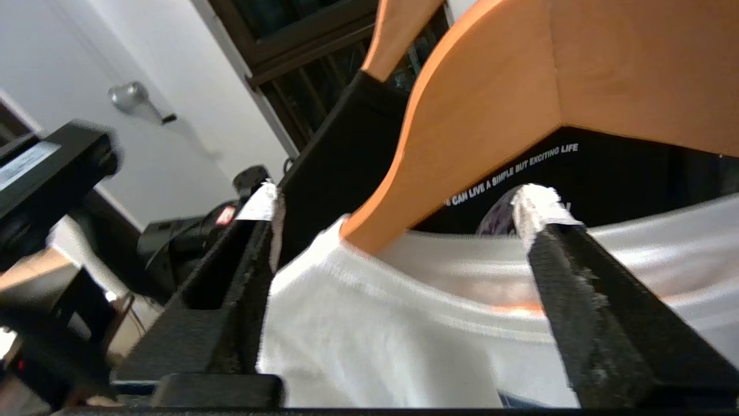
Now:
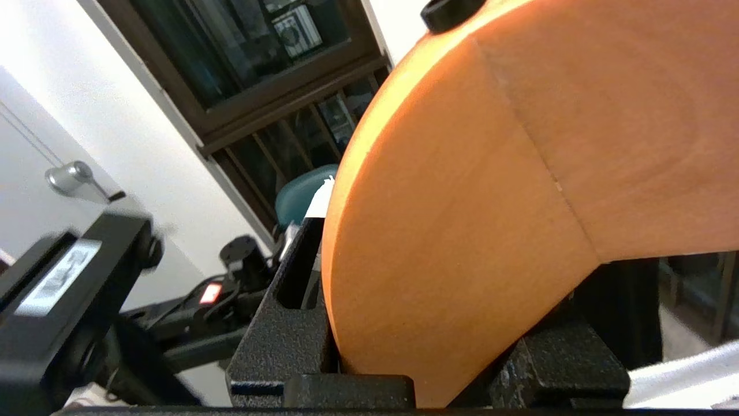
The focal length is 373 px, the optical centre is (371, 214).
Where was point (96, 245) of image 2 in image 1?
[53, 148]
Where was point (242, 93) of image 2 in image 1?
[291, 25]
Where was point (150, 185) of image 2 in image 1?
[202, 111]
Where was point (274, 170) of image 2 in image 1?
[317, 107]
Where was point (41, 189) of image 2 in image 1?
[104, 105]
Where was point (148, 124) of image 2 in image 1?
[201, 51]
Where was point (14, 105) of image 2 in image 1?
[84, 23]
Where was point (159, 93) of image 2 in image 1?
[212, 19]
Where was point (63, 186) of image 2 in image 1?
[123, 104]
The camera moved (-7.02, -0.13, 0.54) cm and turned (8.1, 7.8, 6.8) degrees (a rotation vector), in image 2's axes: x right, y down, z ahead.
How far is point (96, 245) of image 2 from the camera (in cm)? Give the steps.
In image 1: (53, 148)
Lens distortion: small
Without the rotation = (53, 148) rotated by (-8.1, -7.8, -6.8) degrees = (-47, 242)
Shift in x = -47 - 96 = -143 px
Pixels from centre = -47 - 371 = -418 px
Depth = (focal length · move right - pixels from centre · move ahead) / shift = (373 · (-7.02) - (-418) · 0.54) / (-143) = (-2618.46 - (-225.72)) / (-143) = -2392.74 / (-143) = 16.7 cm
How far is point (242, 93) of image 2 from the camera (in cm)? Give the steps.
In image 1: (291, 25)
Lens distortion: small
Without the rotation = (291, 25) rotated by (-8.1, -7.8, -6.8) degrees = (224, 94)
Shift in x = 224 - 242 = -18 px
Pixels from centre = 224 - 371 = -147 px
Depth = (focal length · move right - pixels from centre · move ahead) / shift = (373 · (-7.02) - (-147) · 0.54) / (-18) = (-2618.46 - (-79.38)) / (-18) = -2539.08 / (-18) = 141.1 cm
